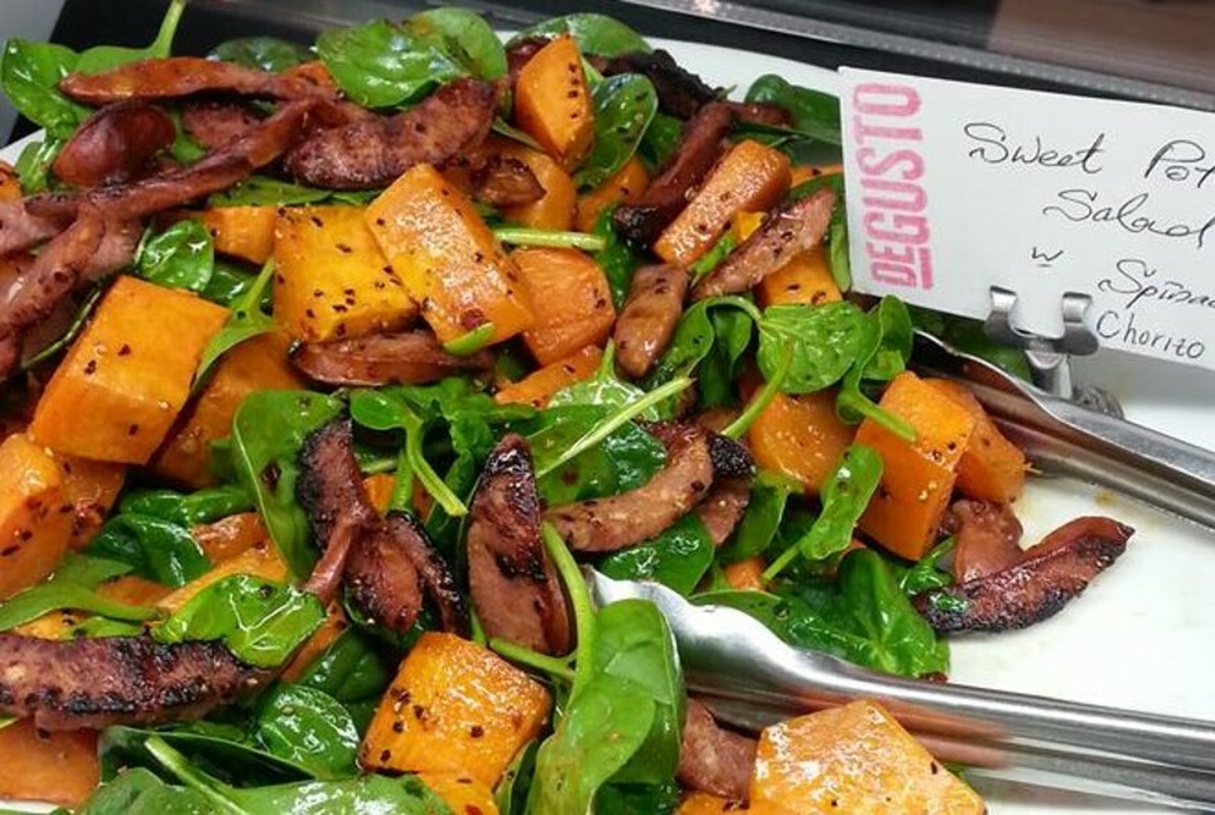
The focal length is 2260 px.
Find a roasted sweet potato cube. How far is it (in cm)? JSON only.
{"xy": [126, 373], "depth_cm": 52.1}
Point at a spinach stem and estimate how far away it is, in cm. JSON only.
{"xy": [576, 604], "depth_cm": 48.5}
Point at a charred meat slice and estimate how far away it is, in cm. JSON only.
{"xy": [187, 82], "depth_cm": 59.7}
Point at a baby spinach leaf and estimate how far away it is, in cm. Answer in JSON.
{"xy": [278, 463], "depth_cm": 52.2}
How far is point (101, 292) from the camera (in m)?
0.549
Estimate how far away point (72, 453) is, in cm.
52.5
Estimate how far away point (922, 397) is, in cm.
53.9
